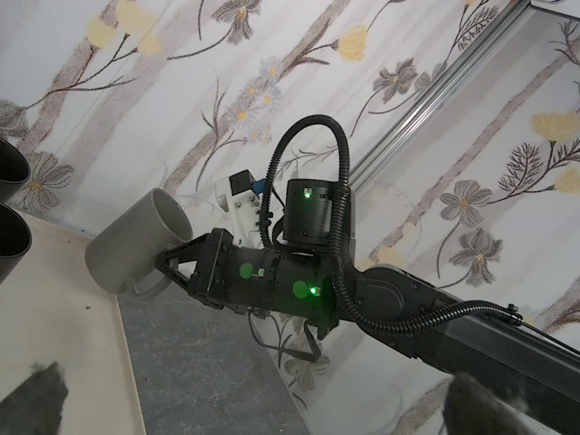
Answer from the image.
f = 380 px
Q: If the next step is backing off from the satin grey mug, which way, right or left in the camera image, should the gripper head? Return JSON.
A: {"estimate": "right"}
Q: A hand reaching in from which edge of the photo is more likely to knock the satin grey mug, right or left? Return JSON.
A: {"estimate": "left"}
